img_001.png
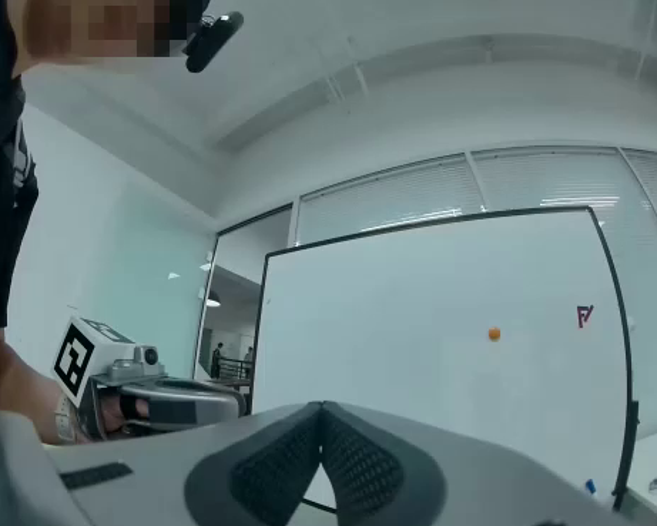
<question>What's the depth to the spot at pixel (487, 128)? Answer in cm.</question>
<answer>110</answer>
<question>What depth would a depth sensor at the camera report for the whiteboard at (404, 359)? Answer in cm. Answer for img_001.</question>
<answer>52</answer>
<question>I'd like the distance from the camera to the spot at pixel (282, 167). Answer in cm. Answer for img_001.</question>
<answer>180</answer>
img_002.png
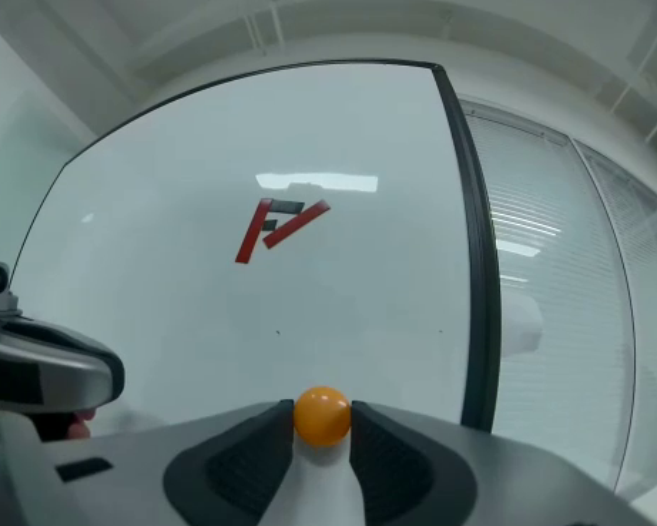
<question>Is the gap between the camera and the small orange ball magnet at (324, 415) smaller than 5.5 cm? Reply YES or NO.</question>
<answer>NO.</answer>
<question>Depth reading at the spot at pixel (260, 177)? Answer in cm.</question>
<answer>18</answer>
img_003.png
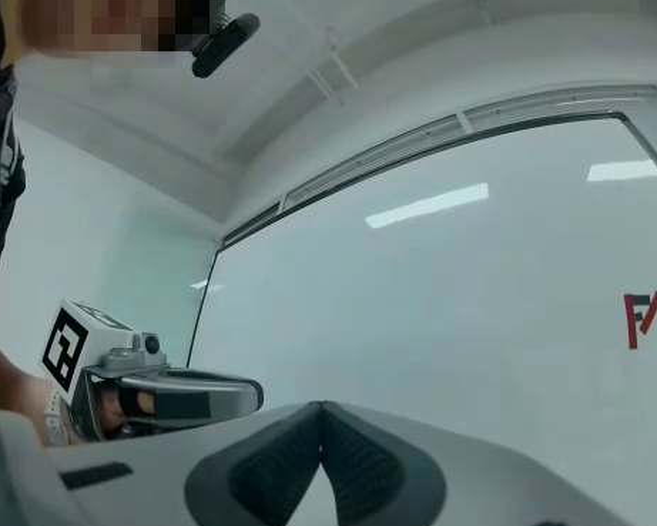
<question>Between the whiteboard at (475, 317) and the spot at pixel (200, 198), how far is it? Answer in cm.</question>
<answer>253</answer>
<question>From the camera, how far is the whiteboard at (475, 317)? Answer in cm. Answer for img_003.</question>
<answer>22</answer>
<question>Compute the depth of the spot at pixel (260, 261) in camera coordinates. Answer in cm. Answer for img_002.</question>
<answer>15</answer>
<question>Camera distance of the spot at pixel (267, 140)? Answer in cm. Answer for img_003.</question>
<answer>231</answer>
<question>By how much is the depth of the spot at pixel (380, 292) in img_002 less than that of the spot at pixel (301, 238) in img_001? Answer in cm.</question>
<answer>129</answer>
